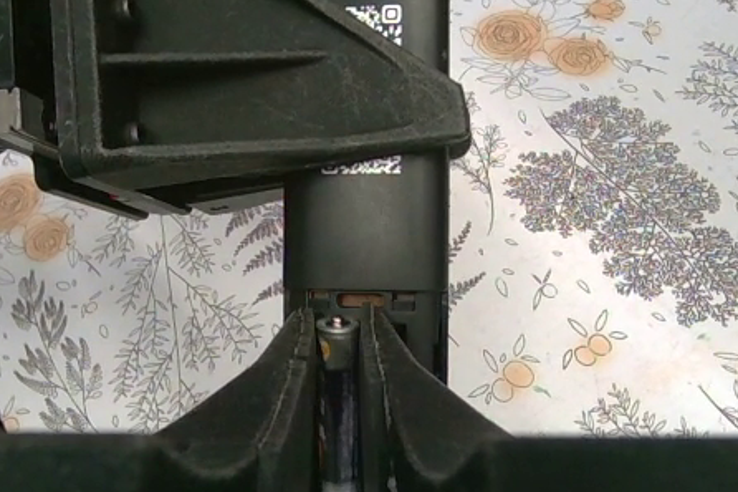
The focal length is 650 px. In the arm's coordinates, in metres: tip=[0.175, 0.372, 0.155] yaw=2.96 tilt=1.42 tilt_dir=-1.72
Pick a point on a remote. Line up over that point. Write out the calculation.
Remote: at (369, 227)
Going straight down, the gripper lands at: (338, 326)
Offset right in the image ≈ 0.009 m
Offset up in the image ≈ 0.018 m
Image right, in the arm's axes = (cos(yaw), sin(yaw)) = (cos(2.96), sin(2.96)) = (-0.984, 0.181)
Image up, in the arm's axes = (-sin(yaw), cos(yaw)) = (-0.181, -0.984)
Move = offset right × image right + offset up × image up = 0.009 × (-0.984, 0.181) + 0.018 × (-0.181, -0.984) = (-0.012, -0.016) m
New position = tip + move = (0.175, 0.372) + (-0.012, -0.016) = (0.163, 0.356) m
Distance to move = √((-0.012)² + (-0.016)²) = 0.02000 m
Lined up before moving (within 0.02 m)? 0.02000 ≥ 0.02, so no
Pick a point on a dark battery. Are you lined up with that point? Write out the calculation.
Dark battery: at (338, 408)
Going straight down, the gripper lands at: (338, 326)
Offset right in the image ≈ 0.001 m
Offset up in the image ≈ -0.021 m
Image right, in the arm's axes = (cos(yaw), sin(yaw)) = (cos(2.96), sin(2.96)) = (-0.984, 0.181)
Image up, in the arm's axes = (-sin(yaw), cos(yaw)) = (-0.181, -0.984)
Move = offset right × image right + offset up × image up = 0.001 × (-0.984, 0.181) + (-0.021) × (-0.181, -0.984) = (0.003, 0.021) m
New position = tip + move = (0.175, 0.372) + (0.003, 0.021) = (0.178, 0.393) m
Distance to move = √(0.003² + 0.021²) = 0.021 m
Lined up (within 0.02 m)? 0.021 ≥ 0.02, so no
